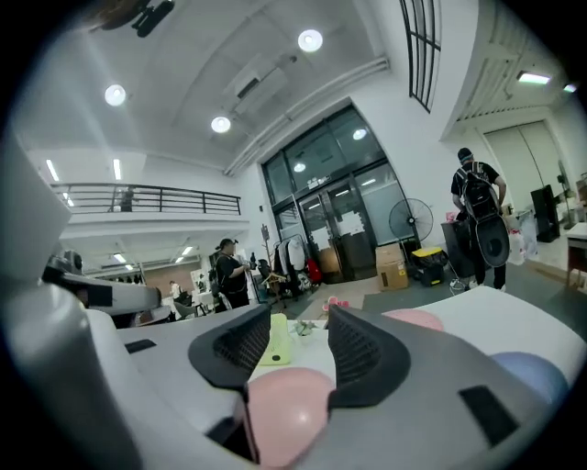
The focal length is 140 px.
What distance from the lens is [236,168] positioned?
485.9cm

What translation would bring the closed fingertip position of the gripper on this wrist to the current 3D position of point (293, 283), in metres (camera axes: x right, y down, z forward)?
(-0.099, 1.146, 3.535)

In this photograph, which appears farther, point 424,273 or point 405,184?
point 405,184

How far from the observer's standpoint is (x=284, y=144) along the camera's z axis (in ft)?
13.879

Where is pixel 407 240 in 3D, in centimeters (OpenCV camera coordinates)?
(243.4, 2.9, 261.9)

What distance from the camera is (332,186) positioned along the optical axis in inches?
139.63

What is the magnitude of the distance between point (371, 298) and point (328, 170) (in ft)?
10.942

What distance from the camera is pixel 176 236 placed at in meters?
3.438

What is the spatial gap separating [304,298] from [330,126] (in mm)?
4912

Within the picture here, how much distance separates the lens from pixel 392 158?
246.5 cm

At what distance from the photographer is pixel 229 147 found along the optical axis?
15.312 feet

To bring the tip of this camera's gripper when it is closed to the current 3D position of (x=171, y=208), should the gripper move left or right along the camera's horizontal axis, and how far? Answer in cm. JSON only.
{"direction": "left", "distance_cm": 373.4}

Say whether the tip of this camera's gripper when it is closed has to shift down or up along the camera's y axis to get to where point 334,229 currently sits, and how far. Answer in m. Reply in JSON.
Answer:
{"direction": "up", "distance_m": 0.308}

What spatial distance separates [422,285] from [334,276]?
7.183 feet

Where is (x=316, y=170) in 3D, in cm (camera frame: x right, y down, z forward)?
(55.9, -201.3, 382.7)

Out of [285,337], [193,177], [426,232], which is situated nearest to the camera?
[285,337]

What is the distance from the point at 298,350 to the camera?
399 mm

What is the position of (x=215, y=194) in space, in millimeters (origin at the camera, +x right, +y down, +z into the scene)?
(-2927, -1593, 4429)

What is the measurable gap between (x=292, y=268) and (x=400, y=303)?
8.835 ft

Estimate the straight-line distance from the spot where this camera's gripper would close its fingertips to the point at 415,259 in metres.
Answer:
2.655

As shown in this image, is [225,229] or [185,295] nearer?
[185,295]

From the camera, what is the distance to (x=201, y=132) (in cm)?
350.1

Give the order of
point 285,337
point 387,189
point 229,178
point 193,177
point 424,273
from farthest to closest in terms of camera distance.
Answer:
point 229,178 → point 193,177 → point 387,189 → point 424,273 → point 285,337

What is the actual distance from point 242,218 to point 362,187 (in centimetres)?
403.6

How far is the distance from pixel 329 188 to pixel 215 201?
3.903 meters

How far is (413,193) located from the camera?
7.621ft

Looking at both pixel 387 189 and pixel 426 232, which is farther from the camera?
pixel 387 189
